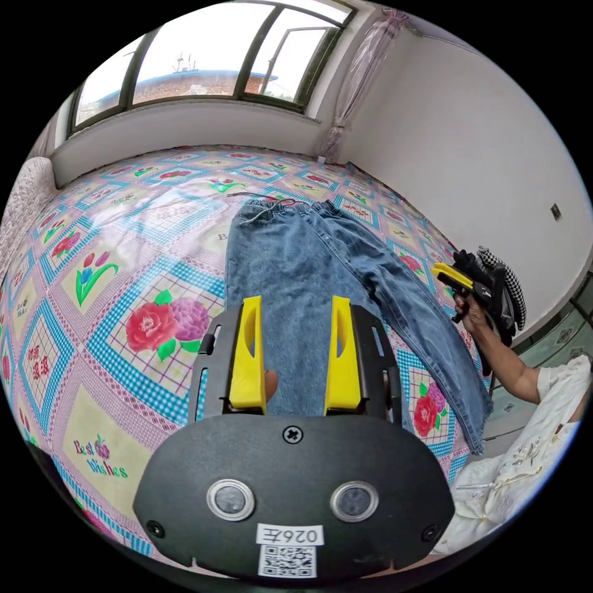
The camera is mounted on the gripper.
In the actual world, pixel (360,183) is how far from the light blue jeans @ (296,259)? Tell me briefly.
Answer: About 53.1 inches apart.
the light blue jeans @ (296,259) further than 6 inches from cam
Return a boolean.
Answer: True
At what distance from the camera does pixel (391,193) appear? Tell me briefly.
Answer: Roughly 51.7 inches from the viewpoint.
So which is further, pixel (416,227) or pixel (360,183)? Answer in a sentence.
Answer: Pixel (360,183) is the more distant one.
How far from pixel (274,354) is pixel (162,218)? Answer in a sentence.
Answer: The distance is about 18.2 inches.
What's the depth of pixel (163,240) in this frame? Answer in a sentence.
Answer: The depth is 12.6 inches.
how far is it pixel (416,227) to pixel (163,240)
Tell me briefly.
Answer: Roughly 53.4 inches.
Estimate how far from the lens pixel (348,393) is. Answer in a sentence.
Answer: Pixel (348,393) sits about 2.6 inches away.
